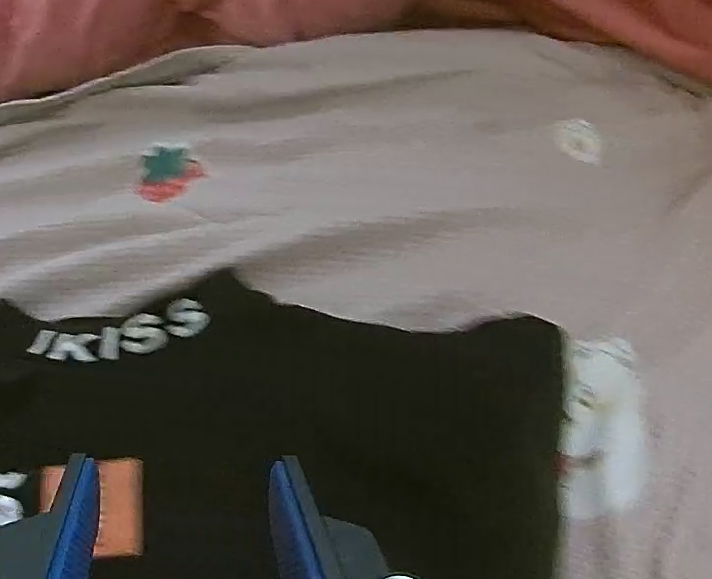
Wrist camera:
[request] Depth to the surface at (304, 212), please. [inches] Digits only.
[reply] 13.8
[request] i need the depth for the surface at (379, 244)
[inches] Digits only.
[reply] 13.0
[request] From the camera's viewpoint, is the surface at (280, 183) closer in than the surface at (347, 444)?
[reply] nope
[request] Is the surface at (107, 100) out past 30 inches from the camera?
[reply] nope
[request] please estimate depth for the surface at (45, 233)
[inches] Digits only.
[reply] 14.0
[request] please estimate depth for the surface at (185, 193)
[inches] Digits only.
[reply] 14.8
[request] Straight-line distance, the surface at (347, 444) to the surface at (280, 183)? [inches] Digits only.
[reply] 7.5
